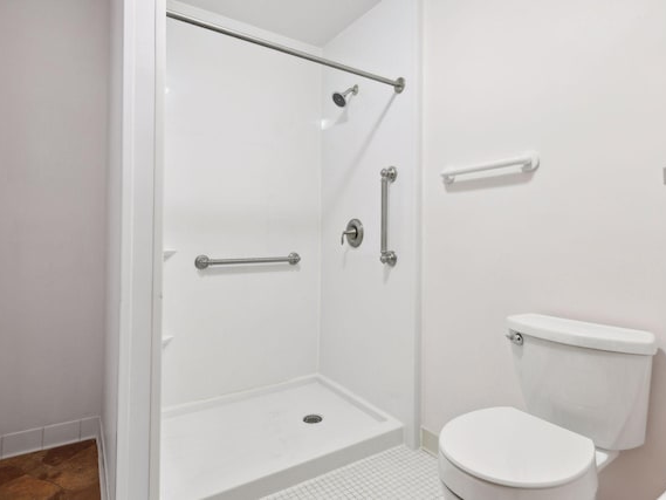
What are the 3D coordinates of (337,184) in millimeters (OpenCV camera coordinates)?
(30, -393, 2340)

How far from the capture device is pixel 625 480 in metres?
1.16

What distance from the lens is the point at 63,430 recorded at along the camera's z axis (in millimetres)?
1931

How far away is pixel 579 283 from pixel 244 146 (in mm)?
1794

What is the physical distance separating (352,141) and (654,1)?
1.38 meters

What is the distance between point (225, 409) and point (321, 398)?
0.53 metres

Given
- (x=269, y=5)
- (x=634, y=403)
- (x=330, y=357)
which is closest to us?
(x=634, y=403)

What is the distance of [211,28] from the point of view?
4.56 ft

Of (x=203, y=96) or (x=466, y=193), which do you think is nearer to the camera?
(x=466, y=193)

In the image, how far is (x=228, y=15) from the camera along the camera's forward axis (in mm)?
2164

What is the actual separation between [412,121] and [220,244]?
3.97ft

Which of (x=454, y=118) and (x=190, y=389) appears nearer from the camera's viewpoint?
(x=454, y=118)

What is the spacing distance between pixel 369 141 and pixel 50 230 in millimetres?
1614

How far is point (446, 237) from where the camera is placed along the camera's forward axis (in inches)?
66.6

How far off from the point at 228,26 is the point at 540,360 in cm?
225

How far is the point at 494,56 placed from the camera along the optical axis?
1501 mm

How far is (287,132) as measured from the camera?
2386mm

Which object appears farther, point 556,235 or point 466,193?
point 466,193

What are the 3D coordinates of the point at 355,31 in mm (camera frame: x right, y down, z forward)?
(126, -1221, 2175)

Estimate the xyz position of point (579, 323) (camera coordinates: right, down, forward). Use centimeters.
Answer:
(77, 23, 119)

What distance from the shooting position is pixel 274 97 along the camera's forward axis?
234 cm

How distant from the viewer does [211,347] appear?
218 centimetres

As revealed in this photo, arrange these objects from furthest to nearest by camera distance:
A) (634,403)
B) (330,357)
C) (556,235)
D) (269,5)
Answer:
(330,357) → (269,5) → (556,235) → (634,403)
